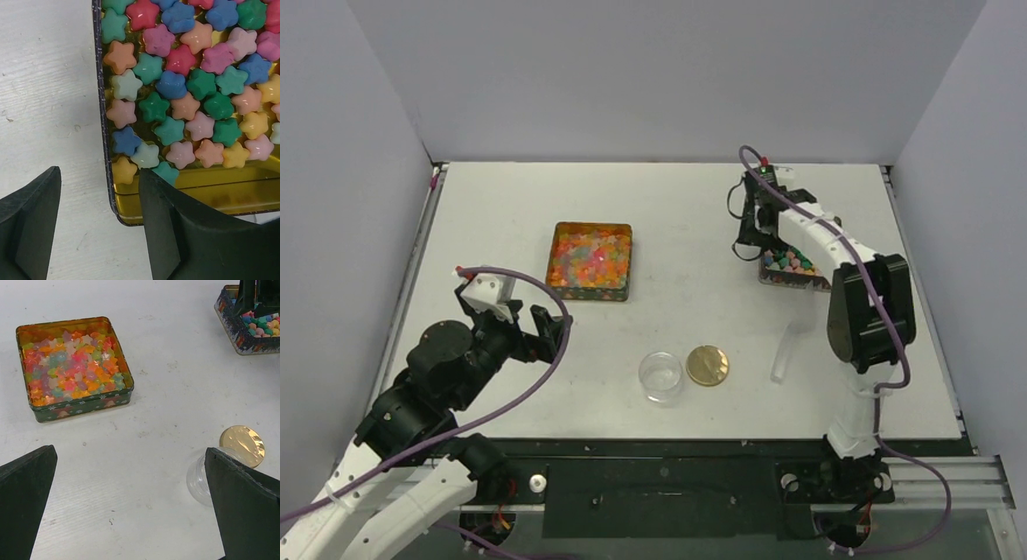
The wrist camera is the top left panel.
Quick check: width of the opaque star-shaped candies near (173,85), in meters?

0.023 m, roughly.

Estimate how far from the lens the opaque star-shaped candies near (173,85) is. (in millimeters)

Close to 188 mm.

